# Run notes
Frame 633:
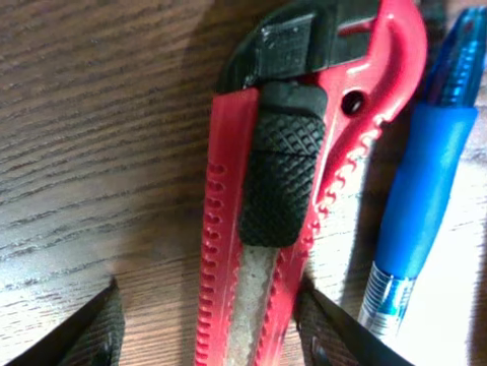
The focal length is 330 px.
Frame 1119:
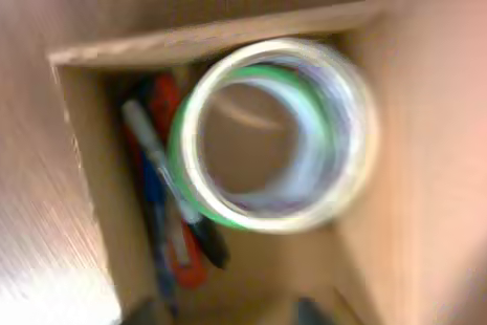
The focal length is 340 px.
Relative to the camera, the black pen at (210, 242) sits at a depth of 0.252 meters.
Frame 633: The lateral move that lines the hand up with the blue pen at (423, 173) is 0.045 meters to the right.
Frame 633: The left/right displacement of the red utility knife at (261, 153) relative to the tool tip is 0.010 meters to the right.
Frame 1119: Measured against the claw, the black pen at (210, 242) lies left.
